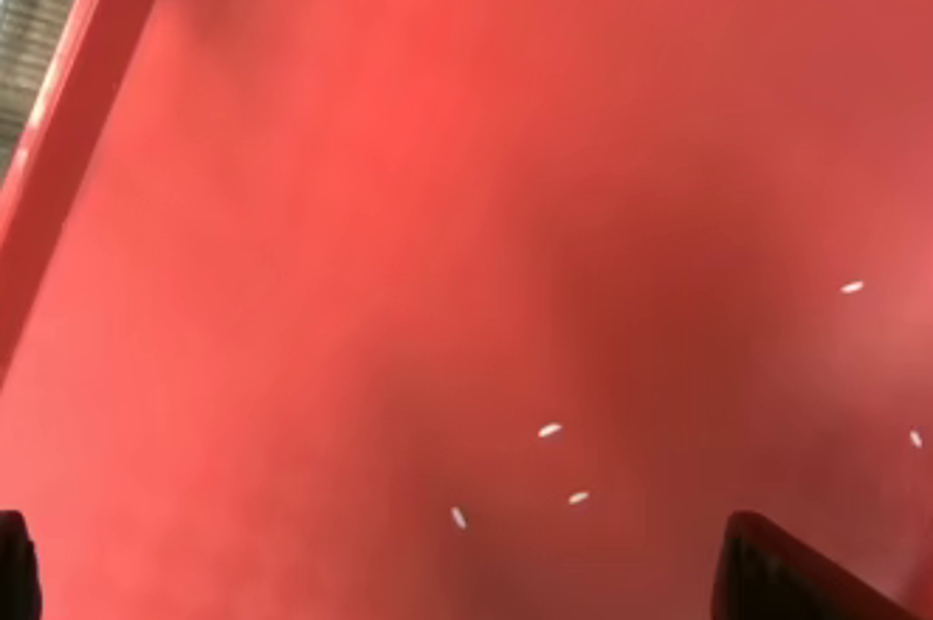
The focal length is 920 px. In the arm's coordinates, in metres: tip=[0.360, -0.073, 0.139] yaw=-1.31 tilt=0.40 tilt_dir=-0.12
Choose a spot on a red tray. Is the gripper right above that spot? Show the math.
Red tray: pixel (660, 54)
Where the gripper would land: (292, 316)
Gap right in the image ≈ 0.100 m
Gap up in the image ≈ 0.071 m
Image right, in the arm's axes = (cos(yaw), sin(yaw)) = (cos(-1.31), sin(-1.31)) = (0.258, -0.966)
Image up, in the arm's axes = (-sin(yaw), cos(yaw)) = (0.966, 0.258)
Move = gap right × image right + gap up × image up = 0.100 × (0.258, -0.966) + 0.071 × (0.966, 0.258) = (0.094, -0.078) m
Target = tip + move = (0.360, -0.073) + (0.094, -0.078) = (0.454, -0.151) m
Length of the move = √(0.094² + (-0.078)²) = 0.122 m
Lined up (within 0.02 m)? 0.122 ≥ 0.02, so no
